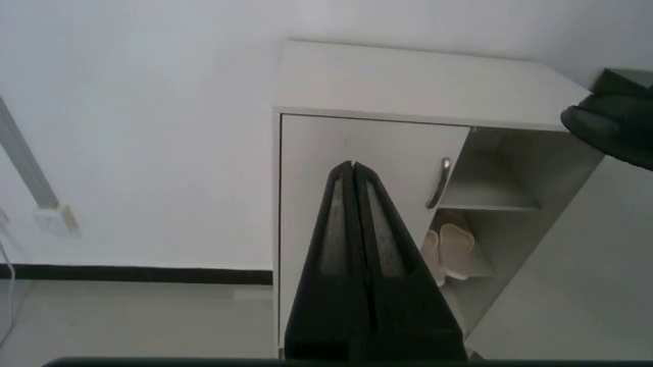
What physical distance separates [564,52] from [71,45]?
71.0cm

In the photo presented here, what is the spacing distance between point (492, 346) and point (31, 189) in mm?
863

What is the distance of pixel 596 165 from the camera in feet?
1.270

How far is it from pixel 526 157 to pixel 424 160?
0.275 meters

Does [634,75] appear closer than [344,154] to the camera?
No

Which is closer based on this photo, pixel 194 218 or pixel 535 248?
pixel 535 248

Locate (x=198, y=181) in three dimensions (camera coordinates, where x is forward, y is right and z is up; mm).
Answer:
(606, -229, 7)

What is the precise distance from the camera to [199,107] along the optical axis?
1.707 ft

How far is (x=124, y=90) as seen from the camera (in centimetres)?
49.9

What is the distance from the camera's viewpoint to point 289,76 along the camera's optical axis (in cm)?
35.2

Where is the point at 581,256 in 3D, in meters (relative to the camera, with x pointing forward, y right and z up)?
(0.432, 0.333, -0.092)

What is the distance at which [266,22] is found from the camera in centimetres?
45.5

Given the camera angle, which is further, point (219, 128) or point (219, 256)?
point (219, 256)

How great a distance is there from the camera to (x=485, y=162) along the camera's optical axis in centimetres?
56.5

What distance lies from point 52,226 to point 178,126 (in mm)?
347

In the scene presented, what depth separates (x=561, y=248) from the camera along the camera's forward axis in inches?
17.53

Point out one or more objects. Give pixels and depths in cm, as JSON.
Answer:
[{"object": "shelf", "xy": [494, 199], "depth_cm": 48.8}]

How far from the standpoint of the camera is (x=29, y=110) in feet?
1.686
